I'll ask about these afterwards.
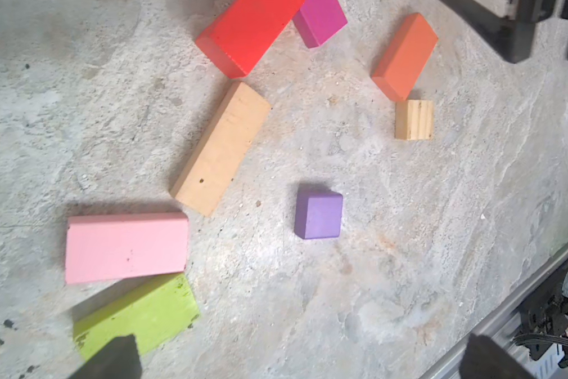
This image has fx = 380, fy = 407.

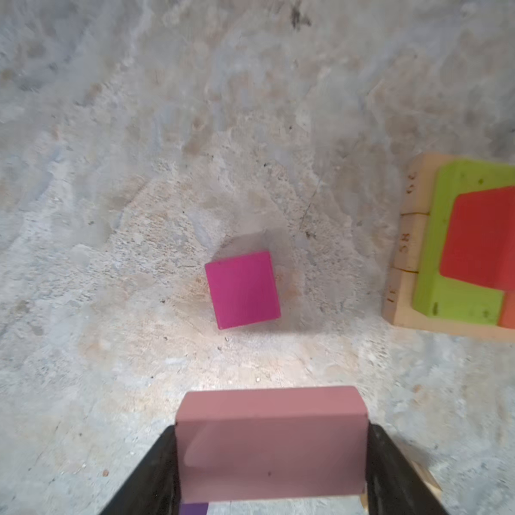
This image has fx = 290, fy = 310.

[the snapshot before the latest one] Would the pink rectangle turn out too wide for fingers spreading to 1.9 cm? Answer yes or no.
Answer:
yes
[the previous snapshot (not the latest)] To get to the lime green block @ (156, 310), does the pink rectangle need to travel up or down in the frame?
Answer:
down
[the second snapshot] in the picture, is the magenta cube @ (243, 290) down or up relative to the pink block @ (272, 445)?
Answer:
up
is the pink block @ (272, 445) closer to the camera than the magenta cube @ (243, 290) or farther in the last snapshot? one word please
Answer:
closer
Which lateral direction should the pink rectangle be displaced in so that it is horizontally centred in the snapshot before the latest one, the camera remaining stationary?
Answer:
right
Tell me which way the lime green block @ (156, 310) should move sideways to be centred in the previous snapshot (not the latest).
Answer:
right
